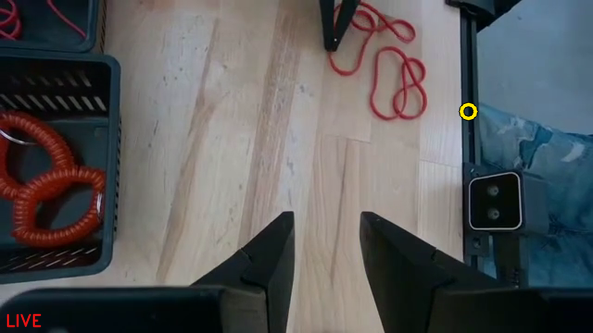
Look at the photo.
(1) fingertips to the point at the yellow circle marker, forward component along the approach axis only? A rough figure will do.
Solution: 188 millimeters
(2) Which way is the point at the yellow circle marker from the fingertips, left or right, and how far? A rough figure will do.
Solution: right 149 millimeters
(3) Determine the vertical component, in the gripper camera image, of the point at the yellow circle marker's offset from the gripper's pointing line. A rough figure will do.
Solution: up 11 millimeters
